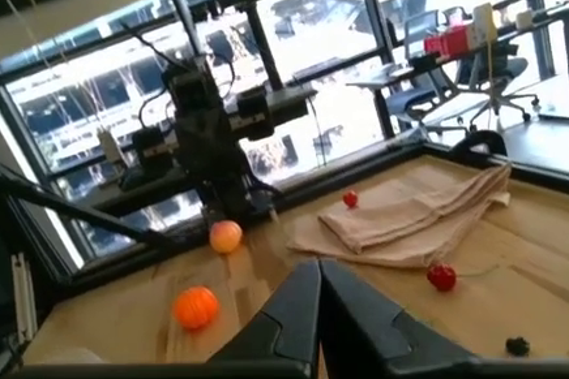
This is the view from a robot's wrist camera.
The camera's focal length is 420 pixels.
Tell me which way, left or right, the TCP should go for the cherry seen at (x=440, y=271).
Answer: Right.
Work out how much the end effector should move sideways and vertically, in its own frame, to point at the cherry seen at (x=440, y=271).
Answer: 5.4 inches to the right; 5.8 inches down.
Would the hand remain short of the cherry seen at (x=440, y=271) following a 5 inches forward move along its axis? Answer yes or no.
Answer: Yes.
